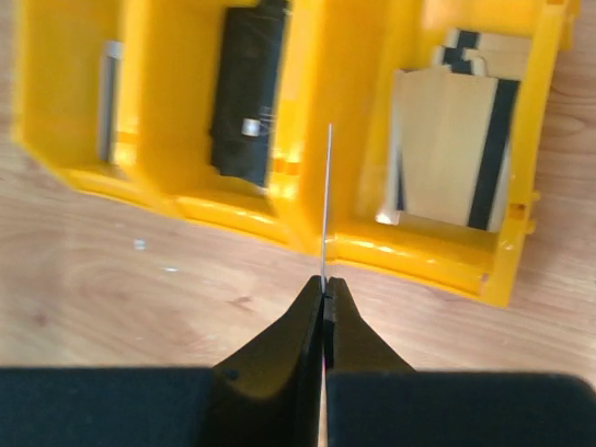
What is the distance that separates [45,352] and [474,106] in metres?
0.492

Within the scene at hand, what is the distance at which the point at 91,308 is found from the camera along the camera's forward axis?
47.7cm

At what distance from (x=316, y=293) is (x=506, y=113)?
18.7cm

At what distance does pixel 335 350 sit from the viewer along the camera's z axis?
0.087 m

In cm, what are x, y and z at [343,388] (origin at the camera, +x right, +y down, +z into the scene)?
(0.3, 1.2, 3.3)

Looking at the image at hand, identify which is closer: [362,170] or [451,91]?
[451,91]

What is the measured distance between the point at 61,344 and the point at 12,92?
0.265 m

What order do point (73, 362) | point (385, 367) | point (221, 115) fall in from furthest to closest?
point (73, 362) → point (221, 115) → point (385, 367)

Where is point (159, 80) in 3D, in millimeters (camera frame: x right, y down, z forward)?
(-87, -91, 312)

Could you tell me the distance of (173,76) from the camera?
0.319m

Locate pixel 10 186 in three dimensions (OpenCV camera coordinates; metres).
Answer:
(-0.303, -0.039, 0.532)

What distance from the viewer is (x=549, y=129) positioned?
253 mm

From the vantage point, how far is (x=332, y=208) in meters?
0.283

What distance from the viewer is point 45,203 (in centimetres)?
50.3

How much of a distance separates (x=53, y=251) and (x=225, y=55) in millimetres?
292

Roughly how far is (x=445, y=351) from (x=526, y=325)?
53 mm

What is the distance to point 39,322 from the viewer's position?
1.716ft

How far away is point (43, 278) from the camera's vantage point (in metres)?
0.514

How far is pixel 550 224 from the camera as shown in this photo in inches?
10.08

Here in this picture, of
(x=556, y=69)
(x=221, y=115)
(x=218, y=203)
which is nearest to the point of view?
(x=556, y=69)

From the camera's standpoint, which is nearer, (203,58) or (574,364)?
(574,364)

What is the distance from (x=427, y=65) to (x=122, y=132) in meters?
0.196
